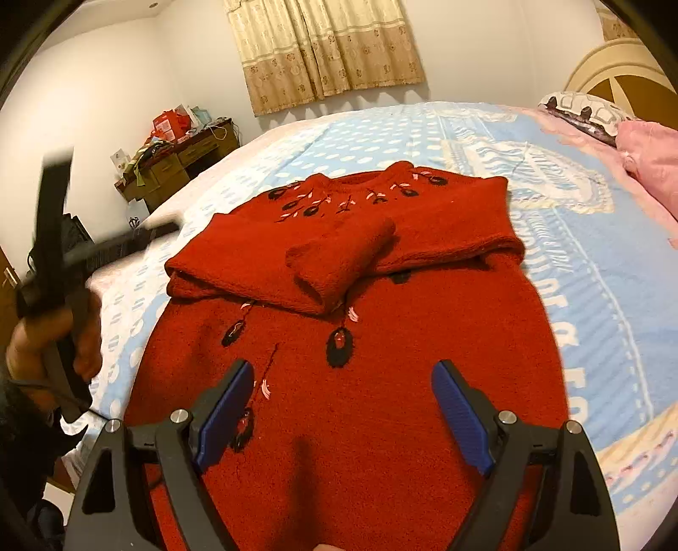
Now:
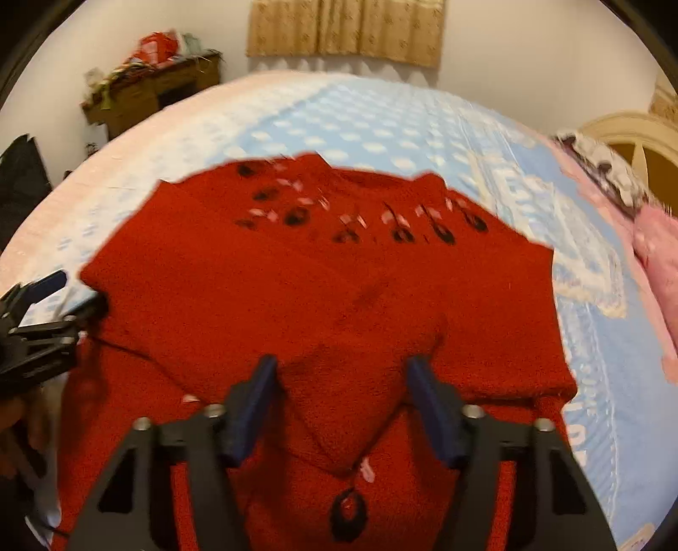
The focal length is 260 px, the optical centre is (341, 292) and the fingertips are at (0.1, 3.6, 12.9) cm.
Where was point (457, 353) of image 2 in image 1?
[411, 242]
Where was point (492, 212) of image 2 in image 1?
[455, 172]
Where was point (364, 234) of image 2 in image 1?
[353, 207]
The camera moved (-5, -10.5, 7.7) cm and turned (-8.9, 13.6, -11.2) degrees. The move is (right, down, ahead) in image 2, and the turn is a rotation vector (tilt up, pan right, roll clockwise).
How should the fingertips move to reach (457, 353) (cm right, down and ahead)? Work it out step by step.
In image 1: (411, 242)
Lens distortion: small
With the camera's turn undone = (411, 242) rotated by (8.9, -13.6, 11.2) degrees = (362, 210)
Disparity in y = 210 - 353 = -143 px
Pixels from centre = 210 - 292 = -82 px
Depth = (focal length * move down - pixels from centre * move ahead) / disparity = (260 * (-10.5) - (-82) * 7.7) / (-143) = (-2730 - (-631.4)) / (-143) = -2098.6 / (-143) = 14.7 cm
Right of the camera ≈ 7.2 cm
Down from the camera ≈ 3.8 cm
From the fingertips = (right, down, depth) - fingertips = (7.2, 3.8, 14.7) - (0.1, 3.6, 12.9) = (7.1, 0.2, 1.8) cm
Between the fingers? no
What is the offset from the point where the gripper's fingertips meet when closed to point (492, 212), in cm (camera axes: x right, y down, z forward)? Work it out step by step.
In image 1: (455, 172)
Lens distortion: large, but it mostly cancels out here
With the camera's turn undone = (455, 172) rotated by (8.9, -13.6, 11.2) degrees = (418, 151)
Disparity in x = 418 - 492 = -74 px
Pixels from centre = 418 - 341 = 77 px
Depth = (focal length * move right - pixels from centre * move ahead) / disparity = (260 * (-5) - 77 * 7.7) / (-74) = (-1300 - 592.9) / (-74) = -1892.9 / (-74) = 25.6 cm
Right of the camera ≈ 17.6 cm
Down from the camera ≈ -9.2 cm
From the fingertips = (right, down, depth) - fingertips = (17.6, -9.2, 25.6) - (0.1, 3.6, 12.9) = (17.5, -12.8, 12.7) cm
Between the fingers? no
